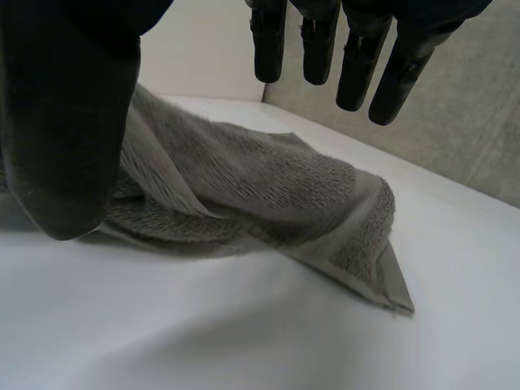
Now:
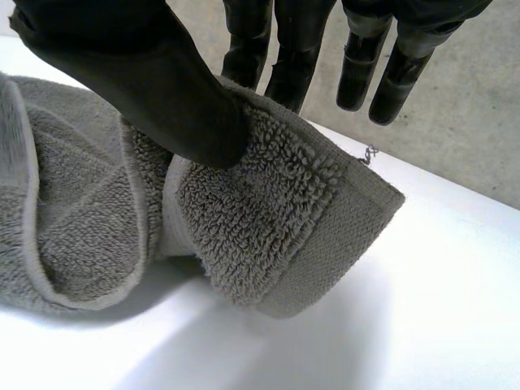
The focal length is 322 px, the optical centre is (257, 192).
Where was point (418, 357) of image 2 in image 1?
out of view
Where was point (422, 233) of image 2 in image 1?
out of view
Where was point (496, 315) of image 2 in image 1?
out of view
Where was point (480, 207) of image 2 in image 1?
out of view
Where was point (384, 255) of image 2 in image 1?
out of view
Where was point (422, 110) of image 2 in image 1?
out of view
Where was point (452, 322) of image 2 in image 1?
out of view
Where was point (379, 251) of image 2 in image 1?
out of view
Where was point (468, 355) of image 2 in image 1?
out of view
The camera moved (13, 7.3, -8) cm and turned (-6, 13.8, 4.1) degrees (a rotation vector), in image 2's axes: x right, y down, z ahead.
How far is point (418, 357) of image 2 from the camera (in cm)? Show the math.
Match in image 1: out of view, so can't triangulate
Estimated depth ~ 25.9 cm
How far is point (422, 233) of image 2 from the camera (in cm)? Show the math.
Match in image 1: out of view, so can't triangulate
Estimated depth ~ 40.3 cm
